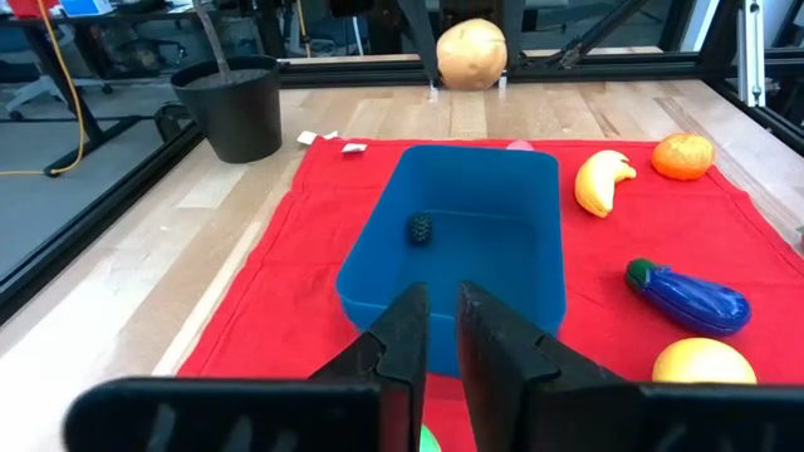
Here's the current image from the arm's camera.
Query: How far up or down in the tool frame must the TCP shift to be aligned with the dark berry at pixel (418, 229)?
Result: Down by 6.1 cm.
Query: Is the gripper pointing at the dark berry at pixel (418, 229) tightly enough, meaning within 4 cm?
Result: No.
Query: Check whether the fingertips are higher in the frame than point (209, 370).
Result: Yes.
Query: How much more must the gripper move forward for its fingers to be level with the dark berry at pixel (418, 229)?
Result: About 22.7 cm.
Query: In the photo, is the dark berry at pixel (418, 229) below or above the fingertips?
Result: Above.
